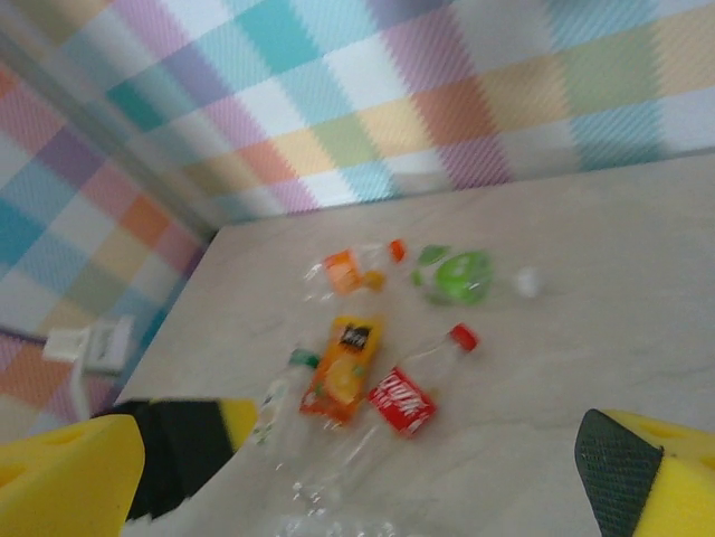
Taking depth into account, the spot at pixel x=56, y=300 and the spot at pixel x=642, y=337 are 87 cm apart.
In the real scene, the spot at pixel x=511, y=519 and the spot at pixel x=566, y=91 are separated by 45 cm, point to point.
The distance from the camera to the spot at pixel x=511, y=519 is 37 cm.
Looking through the camera, the spot at pixel x=642, y=337 is about 41 cm away.
The spot at pixel x=542, y=59 is at a depth of 48 cm.
The spot at pixel x=125, y=374 sits 86 cm from the camera.
